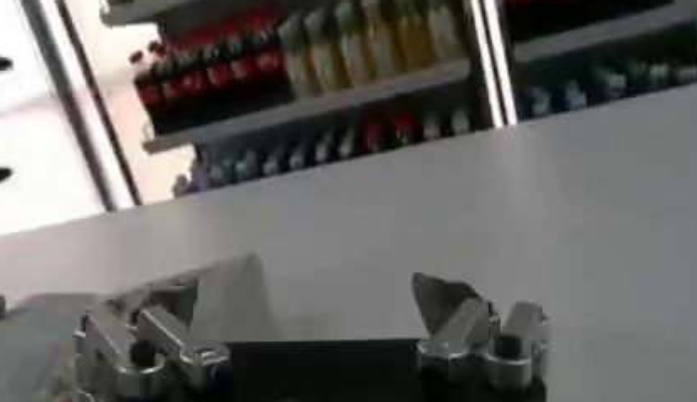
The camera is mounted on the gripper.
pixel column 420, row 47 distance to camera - 1.3 metres
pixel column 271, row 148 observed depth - 1.6 metres
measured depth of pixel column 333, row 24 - 1.4 metres
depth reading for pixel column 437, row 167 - 0.6 metres
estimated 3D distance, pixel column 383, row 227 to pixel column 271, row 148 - 1.2 metres
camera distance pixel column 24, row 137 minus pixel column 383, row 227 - 1.9 metres
